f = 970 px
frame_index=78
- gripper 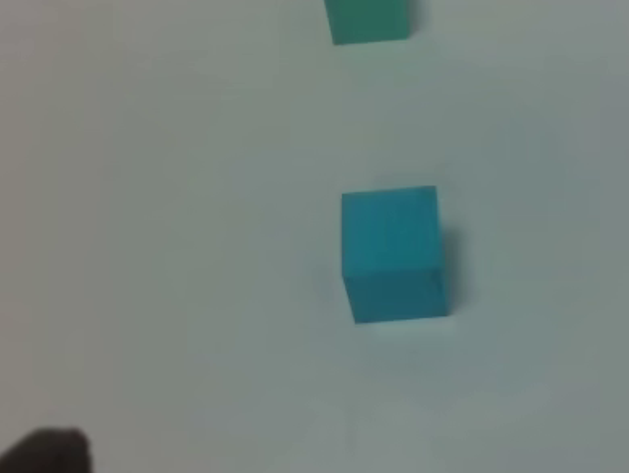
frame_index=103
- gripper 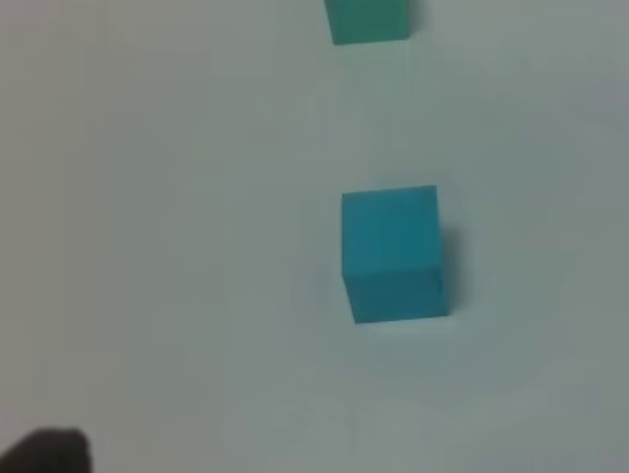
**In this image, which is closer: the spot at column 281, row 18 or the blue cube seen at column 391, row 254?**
the blue cube seen at column 391, row 254

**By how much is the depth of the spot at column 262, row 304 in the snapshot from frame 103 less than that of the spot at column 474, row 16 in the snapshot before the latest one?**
9 cm

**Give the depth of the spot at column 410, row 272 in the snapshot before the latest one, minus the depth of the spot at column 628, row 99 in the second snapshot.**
-9 cm

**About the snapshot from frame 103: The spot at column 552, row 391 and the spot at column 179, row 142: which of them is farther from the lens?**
the spot at column 179, row 142

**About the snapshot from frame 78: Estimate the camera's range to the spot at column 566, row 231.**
42 cm

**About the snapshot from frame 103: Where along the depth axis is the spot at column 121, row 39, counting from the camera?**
54 cm

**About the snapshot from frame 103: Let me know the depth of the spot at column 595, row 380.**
38 cm

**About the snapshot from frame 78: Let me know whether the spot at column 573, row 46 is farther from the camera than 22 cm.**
yep

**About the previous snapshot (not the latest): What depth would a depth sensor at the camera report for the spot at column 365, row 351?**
40 cm

